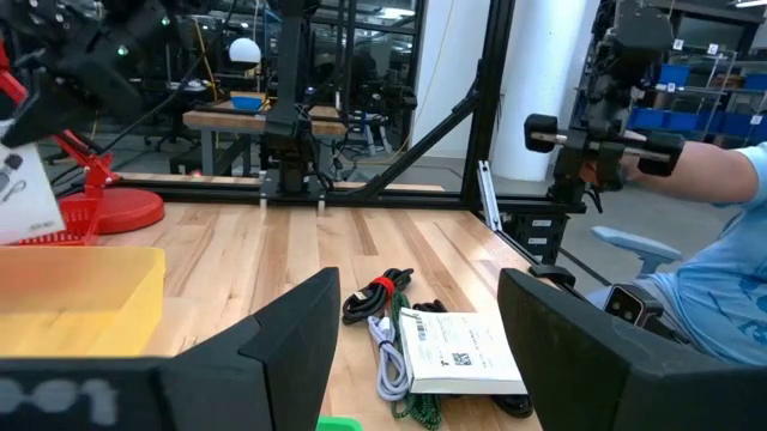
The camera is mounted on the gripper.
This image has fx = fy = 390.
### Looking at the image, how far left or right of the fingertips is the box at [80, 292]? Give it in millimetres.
Left: 312mm

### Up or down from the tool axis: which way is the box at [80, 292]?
Down

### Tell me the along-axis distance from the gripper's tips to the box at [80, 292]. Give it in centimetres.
Approx. 23.3cm

